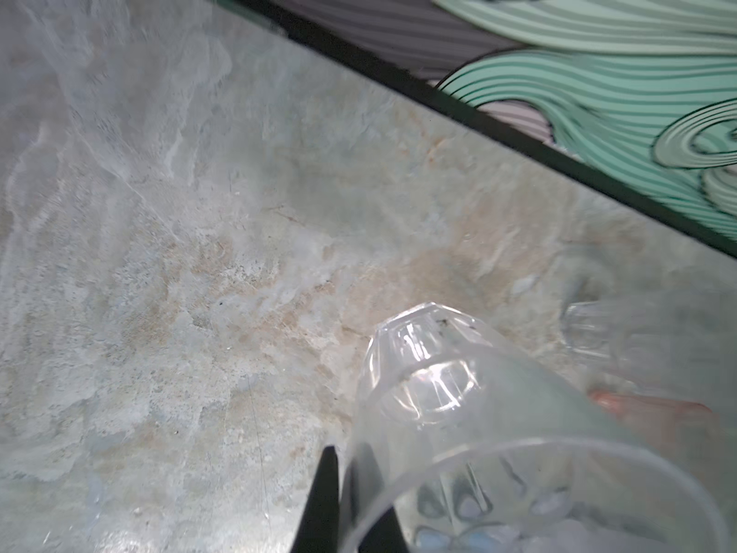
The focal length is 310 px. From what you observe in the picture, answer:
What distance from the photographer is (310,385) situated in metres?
0.250

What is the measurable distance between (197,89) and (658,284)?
1.774 ft

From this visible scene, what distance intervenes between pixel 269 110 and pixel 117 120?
4.37 inches

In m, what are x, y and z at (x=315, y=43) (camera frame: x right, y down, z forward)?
(-0.050, -0.198, 0.284)

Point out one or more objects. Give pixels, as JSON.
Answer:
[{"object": "small clear glass", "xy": [425, 384]}]

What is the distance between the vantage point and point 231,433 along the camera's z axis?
22.6 centimetres

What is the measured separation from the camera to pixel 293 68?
266 mm

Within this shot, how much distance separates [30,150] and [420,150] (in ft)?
0.989

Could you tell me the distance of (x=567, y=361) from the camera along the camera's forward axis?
13.82 inches

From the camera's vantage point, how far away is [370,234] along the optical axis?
0.280 metres

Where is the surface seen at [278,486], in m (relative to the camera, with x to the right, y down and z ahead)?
(-0.071, 0.153, 0.235)

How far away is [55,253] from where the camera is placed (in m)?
0.195

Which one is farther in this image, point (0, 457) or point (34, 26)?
point (34, 26)

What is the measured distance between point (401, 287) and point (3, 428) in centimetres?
29.5

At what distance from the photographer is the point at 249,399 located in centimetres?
23.2

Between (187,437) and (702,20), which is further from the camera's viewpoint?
(702,20)

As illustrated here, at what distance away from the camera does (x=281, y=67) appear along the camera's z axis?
10.35 inches

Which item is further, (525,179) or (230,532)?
(525,179)
